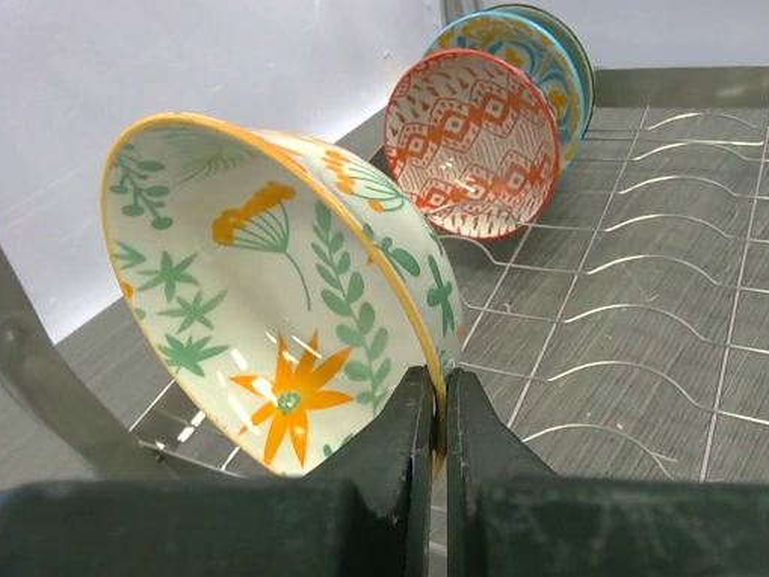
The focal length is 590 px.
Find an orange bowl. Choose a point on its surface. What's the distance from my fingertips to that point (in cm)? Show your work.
Where the fingertips would meet: pixel (436, 383), depth ≈ 14.9 cm
Orange bowl: pixel (470, 127), depth ≈ 37.4 cm
Ahead = object depth - fingertip depth = 37.4 - 14.9 = 22.5 cm
Right of the fingertips ≈ 1.8 cm
Down from the fingertips ≈ -13.6 cm
Distance = sqrt(ahead^2 + right^2 + down^2) = sqrt(22.5^2 + 1.8^2 + (-13.6)^2) = 26.4 cm
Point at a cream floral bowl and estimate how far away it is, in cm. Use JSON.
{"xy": [286, 281], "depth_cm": 18.9}
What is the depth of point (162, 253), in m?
0.176
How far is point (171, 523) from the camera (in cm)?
3.3
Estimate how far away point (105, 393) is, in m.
0.416
